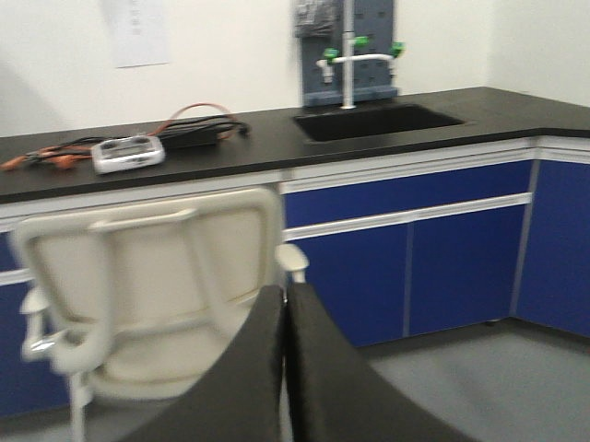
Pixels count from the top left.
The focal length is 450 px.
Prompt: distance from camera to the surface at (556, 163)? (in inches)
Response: About 52.8 in from the camera.

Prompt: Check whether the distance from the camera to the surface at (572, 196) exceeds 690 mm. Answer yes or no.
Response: Yes.

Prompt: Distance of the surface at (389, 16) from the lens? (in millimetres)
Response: 1796 mm.

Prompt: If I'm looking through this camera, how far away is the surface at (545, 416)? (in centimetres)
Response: It's roughly 128.5 cm from the lens.

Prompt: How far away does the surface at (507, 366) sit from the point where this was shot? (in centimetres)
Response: It's roughly 147.2 cm from the lens.

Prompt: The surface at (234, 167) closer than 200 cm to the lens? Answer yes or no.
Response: Yes.

